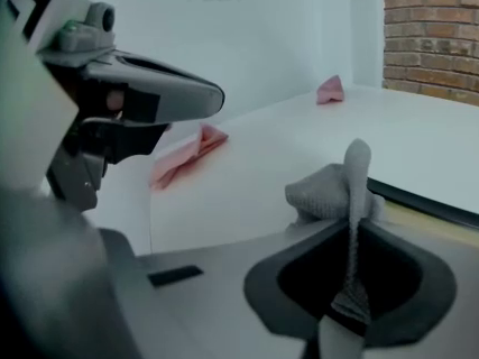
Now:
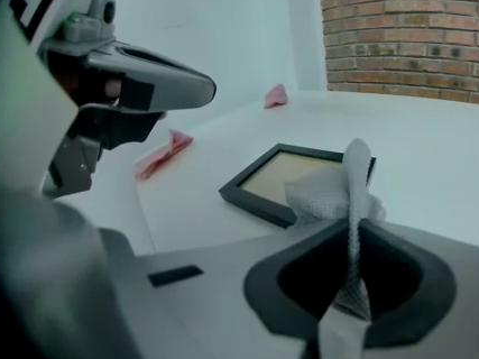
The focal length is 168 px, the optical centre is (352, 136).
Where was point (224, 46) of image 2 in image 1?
[273, 27]
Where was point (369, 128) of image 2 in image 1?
[469, 157]
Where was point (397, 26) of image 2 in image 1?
[474, 22]
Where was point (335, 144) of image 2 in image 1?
[436, 182]
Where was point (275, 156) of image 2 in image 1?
hidden
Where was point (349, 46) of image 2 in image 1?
[414, 39]
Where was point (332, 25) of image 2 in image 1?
[395, 13]
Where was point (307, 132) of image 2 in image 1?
[387, 153]
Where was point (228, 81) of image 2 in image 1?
[274, 67]
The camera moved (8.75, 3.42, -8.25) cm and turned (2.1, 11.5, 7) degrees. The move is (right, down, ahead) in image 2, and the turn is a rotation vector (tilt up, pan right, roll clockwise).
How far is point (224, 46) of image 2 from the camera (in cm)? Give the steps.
Same point in image 1: (273, 27)
Lens distortion: too large to triangulate
Estimated depth ≈ 48.5 cm
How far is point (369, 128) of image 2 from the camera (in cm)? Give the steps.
Same point in image 1: (469, 157)
Lens distortion: too large to triangulate
Estimated depth ≈ 31.2 cm
